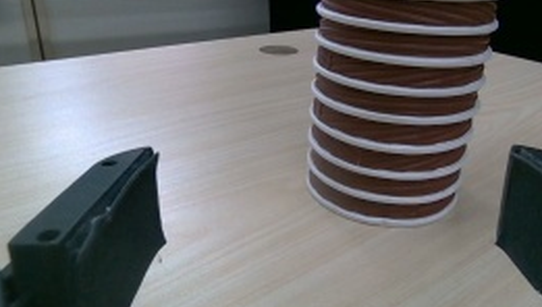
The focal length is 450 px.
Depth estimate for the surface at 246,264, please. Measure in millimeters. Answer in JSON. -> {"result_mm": 204}
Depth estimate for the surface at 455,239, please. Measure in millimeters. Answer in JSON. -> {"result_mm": 220}
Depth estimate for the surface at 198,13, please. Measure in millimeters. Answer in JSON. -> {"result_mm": 1710}
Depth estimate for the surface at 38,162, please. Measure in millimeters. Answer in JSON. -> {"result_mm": 281}
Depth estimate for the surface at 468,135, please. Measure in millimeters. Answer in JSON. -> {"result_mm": 226}
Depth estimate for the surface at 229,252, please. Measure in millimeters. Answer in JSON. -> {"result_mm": 211}
